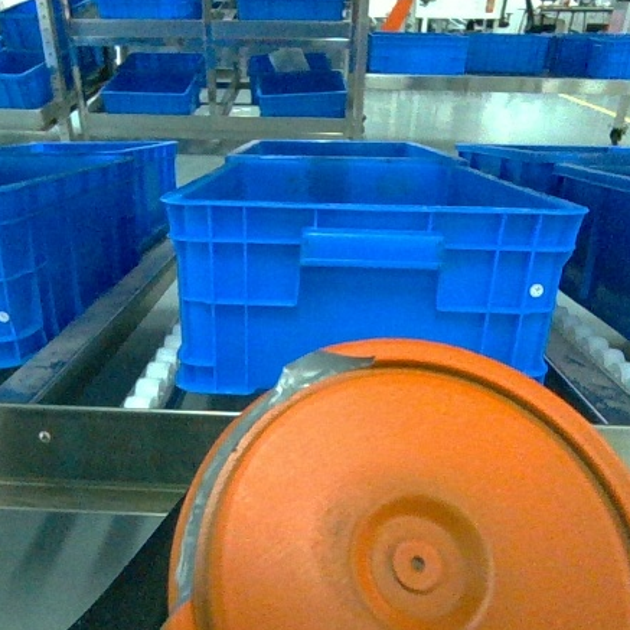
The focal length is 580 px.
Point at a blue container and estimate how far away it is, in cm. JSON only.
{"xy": [307, 255], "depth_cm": 42.3}
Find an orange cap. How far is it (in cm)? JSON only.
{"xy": [415, 519], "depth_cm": 8.0}
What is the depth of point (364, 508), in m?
0.081
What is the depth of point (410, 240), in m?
0.415
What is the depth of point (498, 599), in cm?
7.5
